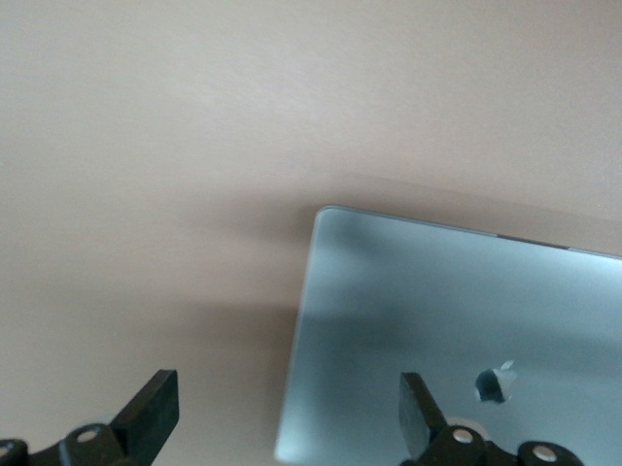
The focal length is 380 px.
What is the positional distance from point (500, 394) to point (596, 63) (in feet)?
0.795

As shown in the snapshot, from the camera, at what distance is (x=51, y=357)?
29.0 cm

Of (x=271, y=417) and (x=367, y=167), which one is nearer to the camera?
(x=367, y=167)

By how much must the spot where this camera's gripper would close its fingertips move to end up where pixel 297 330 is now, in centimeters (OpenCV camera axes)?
(-0.2, 0.7, 11.4)

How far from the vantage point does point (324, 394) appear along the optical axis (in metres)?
0.288

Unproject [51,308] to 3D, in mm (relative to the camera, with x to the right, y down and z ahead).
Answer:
(-197, 54, 281)

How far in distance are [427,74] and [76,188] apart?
0.252 m

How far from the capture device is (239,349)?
0.288m

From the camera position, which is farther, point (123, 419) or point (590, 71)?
point (590, 71)

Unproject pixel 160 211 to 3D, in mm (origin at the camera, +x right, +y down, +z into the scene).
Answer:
(-108, -18, 265)

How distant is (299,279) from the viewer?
27.5 centimetres

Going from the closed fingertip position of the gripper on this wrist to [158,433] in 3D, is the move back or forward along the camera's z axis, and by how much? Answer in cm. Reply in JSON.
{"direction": "back", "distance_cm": 3.3}

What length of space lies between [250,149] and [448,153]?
0.135 metres

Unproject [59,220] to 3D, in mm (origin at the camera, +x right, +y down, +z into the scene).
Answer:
(-182, -12, 267)

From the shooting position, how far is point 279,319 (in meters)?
0.283

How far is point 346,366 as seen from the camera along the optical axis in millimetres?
283

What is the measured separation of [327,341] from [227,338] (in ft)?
0.247

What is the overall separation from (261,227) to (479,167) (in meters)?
0.157

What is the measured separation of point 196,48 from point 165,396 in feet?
0.690

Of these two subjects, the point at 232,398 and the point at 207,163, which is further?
the point at 232,398

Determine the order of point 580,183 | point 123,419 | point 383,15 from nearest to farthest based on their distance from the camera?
point 123,419, point 383,15, point 580,183

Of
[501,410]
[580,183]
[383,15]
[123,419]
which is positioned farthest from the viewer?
[501,410]

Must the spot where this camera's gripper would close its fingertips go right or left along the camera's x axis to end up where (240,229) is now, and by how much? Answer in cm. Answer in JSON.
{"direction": "left", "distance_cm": 4.2}

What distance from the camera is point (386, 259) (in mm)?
264

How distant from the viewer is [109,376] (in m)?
0.293

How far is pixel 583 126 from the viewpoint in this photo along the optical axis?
0.825 feet

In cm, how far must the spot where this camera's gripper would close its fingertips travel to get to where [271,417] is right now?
16.1
